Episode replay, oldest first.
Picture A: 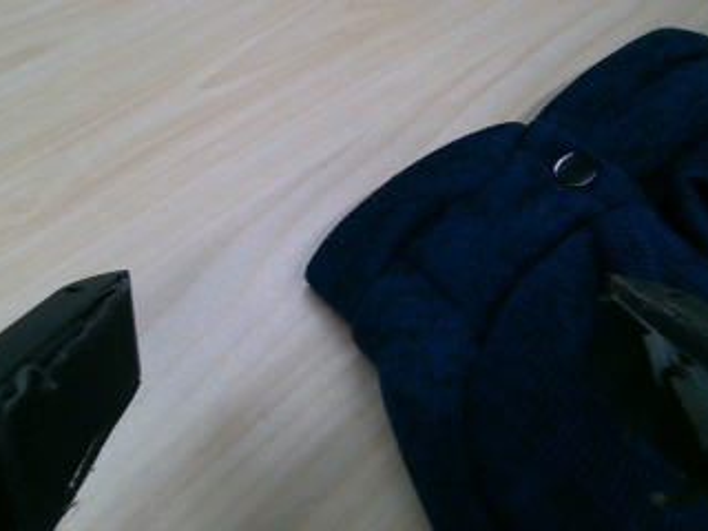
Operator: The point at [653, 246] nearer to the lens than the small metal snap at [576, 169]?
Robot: yes
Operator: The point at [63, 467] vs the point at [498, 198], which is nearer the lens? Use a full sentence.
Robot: Looking at the point at [63, 467] and the point at [498, 198], what sits nearer the lens is the point at [63, 467].
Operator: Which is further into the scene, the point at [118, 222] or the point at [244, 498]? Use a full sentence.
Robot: Checking the point at [118, 222] against the point at [244, 498], the farther from the camera turns out to be the point at [118, 222].
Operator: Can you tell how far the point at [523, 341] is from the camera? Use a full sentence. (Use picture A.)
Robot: From the lens, the point at [523, 341] is about 0.115 metres away.
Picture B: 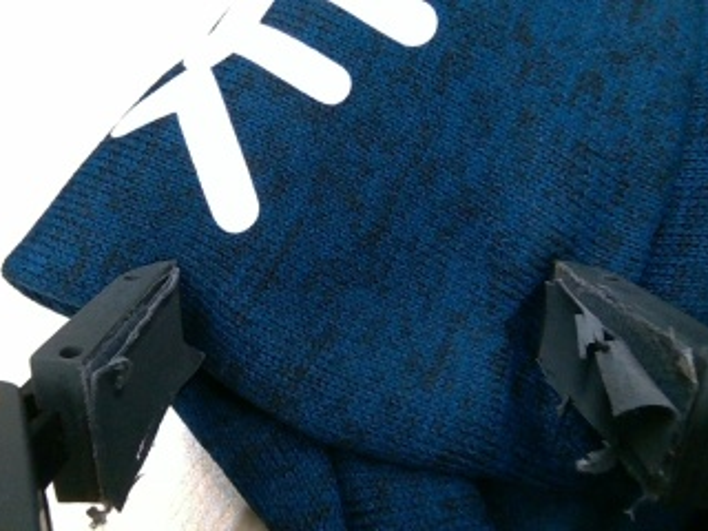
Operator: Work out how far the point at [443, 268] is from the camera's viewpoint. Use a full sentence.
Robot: Relative to the camera, the point at [443, 268] sits at a depth of 0.104 metres.
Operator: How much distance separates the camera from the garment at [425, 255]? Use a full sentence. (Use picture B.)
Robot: The distance from the camera to the garment at [425, 255] is 0.105 metres.
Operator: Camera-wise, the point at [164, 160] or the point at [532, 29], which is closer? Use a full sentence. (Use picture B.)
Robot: The nearer to the camera, of the point at [164, 160] and the point at [532, 29], is the point at [164, 160].
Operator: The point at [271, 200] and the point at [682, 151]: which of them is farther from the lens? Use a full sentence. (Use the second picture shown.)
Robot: Given the point at [271, 200] and the point at [682, 151], the farther one from the lens is the point at [682, 151].
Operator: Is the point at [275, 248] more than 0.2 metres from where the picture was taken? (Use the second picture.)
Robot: no
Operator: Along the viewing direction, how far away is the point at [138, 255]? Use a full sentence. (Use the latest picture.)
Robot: The camera is separated from the point at [138, 255] by 0.097 metres.
